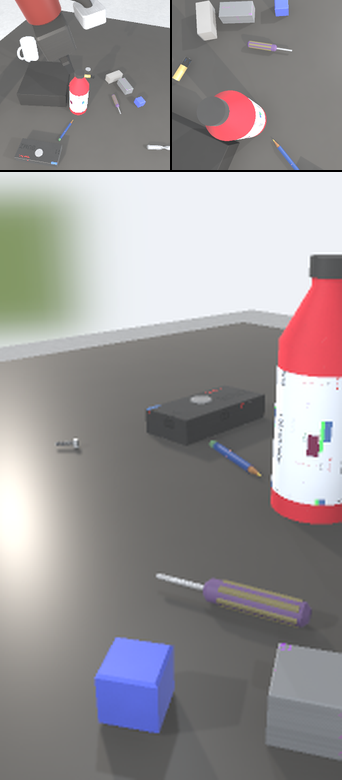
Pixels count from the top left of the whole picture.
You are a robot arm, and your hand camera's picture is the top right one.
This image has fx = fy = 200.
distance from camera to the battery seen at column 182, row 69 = 16.2 inches
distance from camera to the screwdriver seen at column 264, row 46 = 15.3 inches
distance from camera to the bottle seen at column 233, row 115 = 8.9 inches
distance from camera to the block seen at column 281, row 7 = 15.2 inches
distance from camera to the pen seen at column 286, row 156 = 13.4 inches
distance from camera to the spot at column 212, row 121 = 8.0 inches
